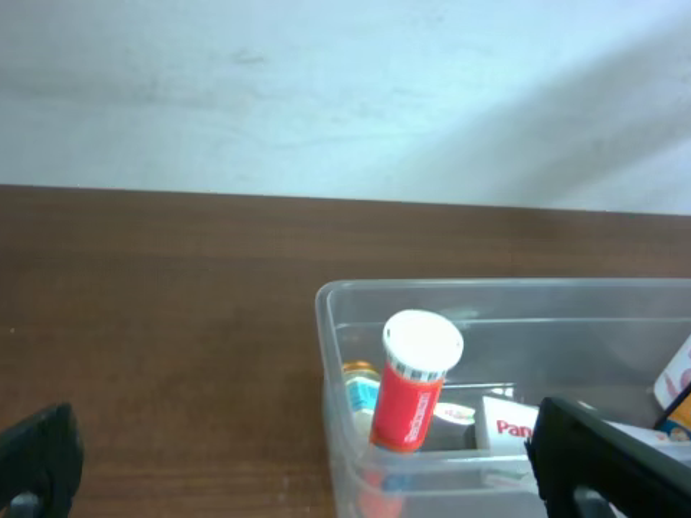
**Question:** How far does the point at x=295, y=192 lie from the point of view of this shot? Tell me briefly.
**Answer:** The point at x=295, y=192 sits about 63.2 cm away.

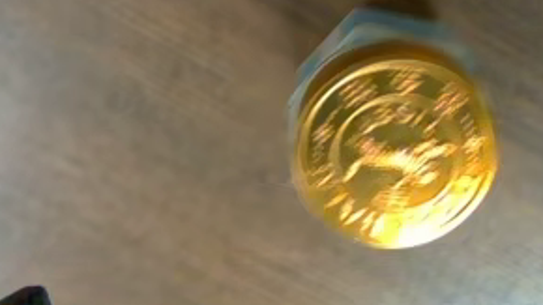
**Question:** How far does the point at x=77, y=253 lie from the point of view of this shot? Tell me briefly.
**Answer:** The point at x=77, y=253 sits about 19.1 cm away.

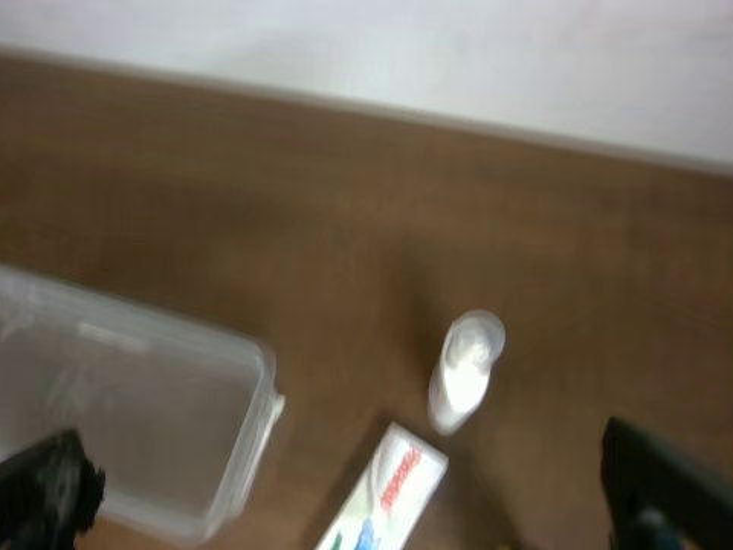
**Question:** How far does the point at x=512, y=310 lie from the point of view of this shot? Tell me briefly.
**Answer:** The point at x=512, y=310 sits about 46.6 cm away.

